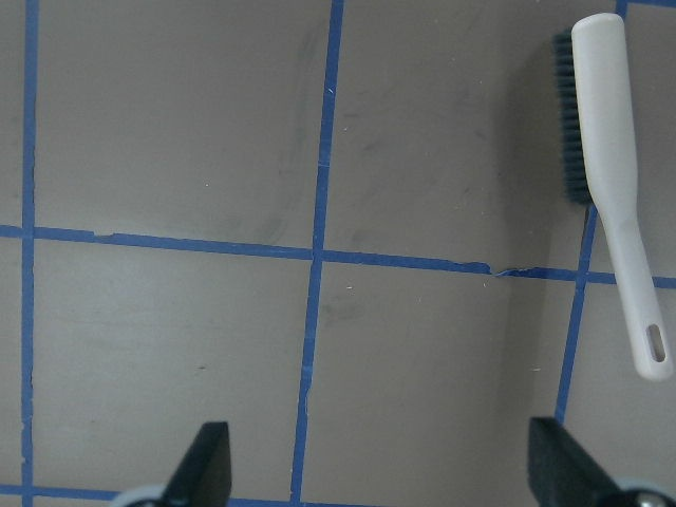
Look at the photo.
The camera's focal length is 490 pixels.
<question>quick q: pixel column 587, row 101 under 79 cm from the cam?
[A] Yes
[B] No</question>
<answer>A</answer>
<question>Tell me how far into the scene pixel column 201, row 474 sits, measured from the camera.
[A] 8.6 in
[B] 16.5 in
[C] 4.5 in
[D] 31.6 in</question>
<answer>C</answer>
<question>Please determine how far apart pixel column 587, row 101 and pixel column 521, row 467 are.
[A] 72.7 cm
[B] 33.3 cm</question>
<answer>B</answer>
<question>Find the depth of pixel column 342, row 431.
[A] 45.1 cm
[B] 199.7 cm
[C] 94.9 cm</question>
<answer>A</answer>
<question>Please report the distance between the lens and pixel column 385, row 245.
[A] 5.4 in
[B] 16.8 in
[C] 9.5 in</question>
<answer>B</answer>
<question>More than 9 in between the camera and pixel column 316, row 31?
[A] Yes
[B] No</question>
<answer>A</answer>
